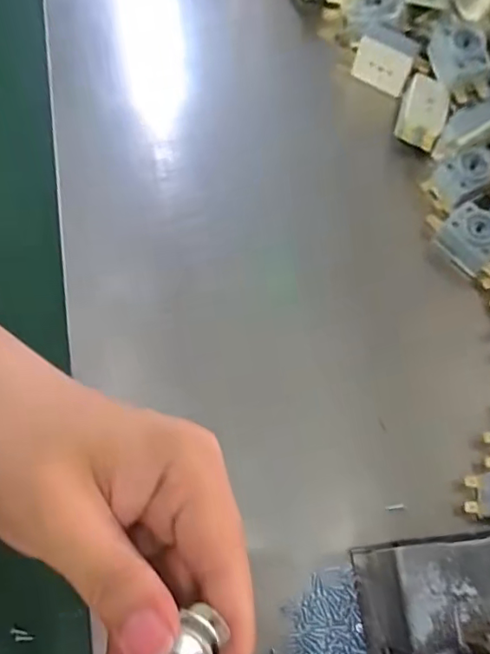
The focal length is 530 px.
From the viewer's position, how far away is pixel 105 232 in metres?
0.61

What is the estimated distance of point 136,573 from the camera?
5.72 inches

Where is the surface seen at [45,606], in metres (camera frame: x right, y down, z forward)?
(-0.118, 0.167, 0.281)

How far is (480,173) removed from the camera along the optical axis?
1.249ft

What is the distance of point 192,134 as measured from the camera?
548 mm

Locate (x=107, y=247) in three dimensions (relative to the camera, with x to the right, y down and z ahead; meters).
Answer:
(-0.149, -0.069, 0.615)

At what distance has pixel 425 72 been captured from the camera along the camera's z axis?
412mm

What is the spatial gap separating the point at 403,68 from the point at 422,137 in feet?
0.17

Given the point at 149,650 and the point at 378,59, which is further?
the point at 378,59

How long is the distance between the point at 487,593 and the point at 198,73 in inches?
17.76

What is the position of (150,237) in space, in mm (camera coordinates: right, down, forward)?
(-101, -79, 610)

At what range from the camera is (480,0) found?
413 millimetres

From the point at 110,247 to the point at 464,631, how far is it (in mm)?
520

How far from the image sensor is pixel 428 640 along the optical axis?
19.2 centimetres

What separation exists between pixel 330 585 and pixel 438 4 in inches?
14.71

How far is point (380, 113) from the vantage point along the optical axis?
437 mm

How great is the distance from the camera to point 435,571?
0.20m

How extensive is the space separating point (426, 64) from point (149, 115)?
0.24 m

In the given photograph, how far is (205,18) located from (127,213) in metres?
0.19
